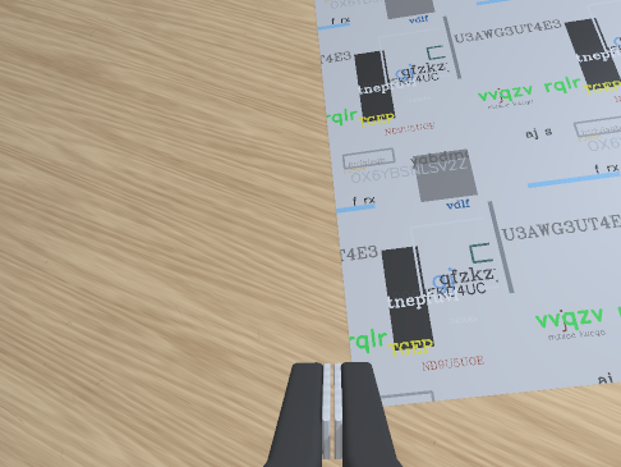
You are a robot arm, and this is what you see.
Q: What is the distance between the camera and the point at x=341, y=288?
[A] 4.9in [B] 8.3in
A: [B] 8.3in
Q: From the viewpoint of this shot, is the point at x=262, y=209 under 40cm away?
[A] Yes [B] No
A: [A] Yes
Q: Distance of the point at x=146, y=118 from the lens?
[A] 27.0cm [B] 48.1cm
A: [A] 27.0cm
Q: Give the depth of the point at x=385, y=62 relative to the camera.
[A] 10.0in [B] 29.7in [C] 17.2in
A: [A] 10.0in
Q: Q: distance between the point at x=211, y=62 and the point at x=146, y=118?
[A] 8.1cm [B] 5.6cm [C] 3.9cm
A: [B] 5.6cm
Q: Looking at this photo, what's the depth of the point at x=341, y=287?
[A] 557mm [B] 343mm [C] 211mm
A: [C] 211mm
